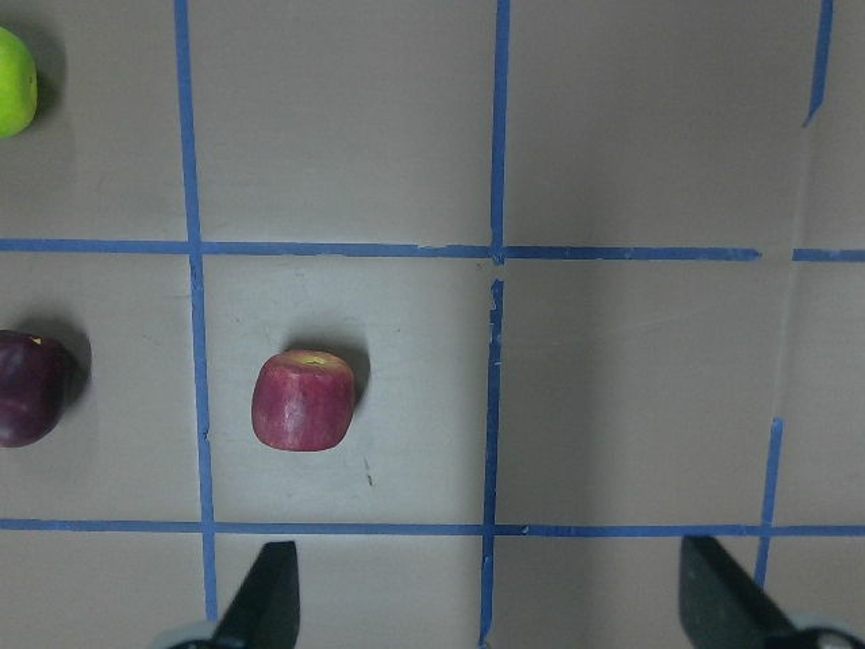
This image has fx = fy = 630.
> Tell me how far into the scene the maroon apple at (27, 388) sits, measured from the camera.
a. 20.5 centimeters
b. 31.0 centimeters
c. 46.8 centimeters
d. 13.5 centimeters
c.
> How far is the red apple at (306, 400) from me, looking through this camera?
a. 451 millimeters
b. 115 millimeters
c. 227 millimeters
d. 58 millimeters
a.
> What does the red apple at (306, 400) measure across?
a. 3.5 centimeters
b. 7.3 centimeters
b.
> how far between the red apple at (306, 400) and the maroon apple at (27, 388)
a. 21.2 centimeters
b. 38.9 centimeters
a.
